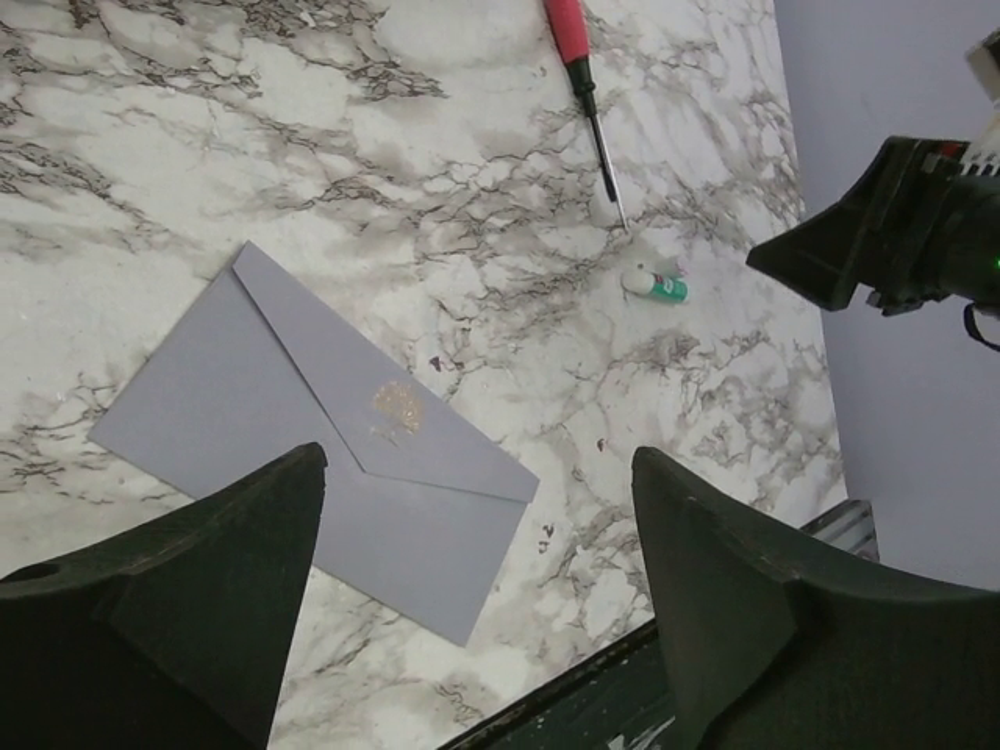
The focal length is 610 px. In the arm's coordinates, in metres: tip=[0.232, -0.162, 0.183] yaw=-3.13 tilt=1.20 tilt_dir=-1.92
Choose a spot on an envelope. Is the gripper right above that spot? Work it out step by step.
Envelope: pixel (261, 374)
Spot straight below the gripper: (237, 477)
Offset right in the image ≈ 0.007 m
Offset up in the image ≈ 0.049 m
Image right, in the arm's axes = (cos(yaw), sin(yaw)) = (cos(-3.13), sin(-3.13)) = (-1.000, -0.012)
Image up, in the arm's axes = (-sin(yaw), cos(yaw)) = (0.012, -1.000)
Move = offset right · image right + offset up · image up = 0.007 · (-1.000, -0.012) + 0.049 · (0.012, -1.000) = (-0.006, -0.049) m
Target = tip + move = (0.232, -0.162) + (-0.006, -0.049) = (0.226, -0.211) m
Length of the move = √((-0.006)² + (-0.049)²) = 0.049 m
Lined up (within 0.02 m)? 0.049 ≥ 0.02, so no
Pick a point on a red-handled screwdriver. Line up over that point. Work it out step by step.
Red-handled screwdriver: pixel (567, 22)
Spot straight below the gripper: (237, 477)
Offset right in the image ≈ 0.200 m
Offset up in the image ≈ 0.335 m
Image right, in the arm's axes = (cos(yaw), sin(yaw)) = (cos(-3.13), sin(-3.13)) = (-1.000, -0.012)
Image up, in the arm's axes = (-sin(yaw), cos(yaw)) = (0.012, -1.000)
Move = offset right · image right + offset up · image up = 0.200 · (-1.000, -0.012) + 0.335 · (0.012, -1.000) = (-0.196, -0.337) m
Target = tip + move = (0.232, -0.162) + (-0.196, -0.337) = (0.036, -0.499) m
Length of the move = √((-0.196)² + (-0.337)²) = 0.390 m
Lined up before the move (within 0.02 m)? 0.390 ≥ 0.02, so no
